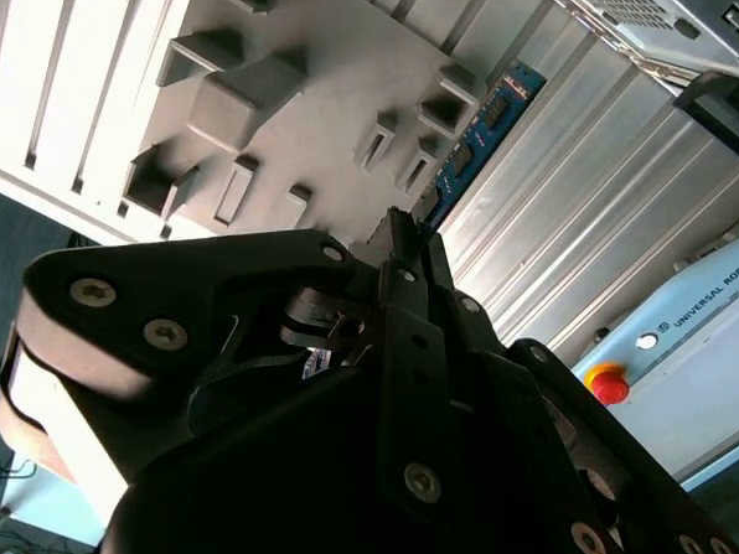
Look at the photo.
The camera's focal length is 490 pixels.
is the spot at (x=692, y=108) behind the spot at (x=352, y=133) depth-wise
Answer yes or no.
no
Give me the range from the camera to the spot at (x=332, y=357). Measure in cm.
Judging by eye, the spot at (x=332, y=357) is 11.6cm from the camera.
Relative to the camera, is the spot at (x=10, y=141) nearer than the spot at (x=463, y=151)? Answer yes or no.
no
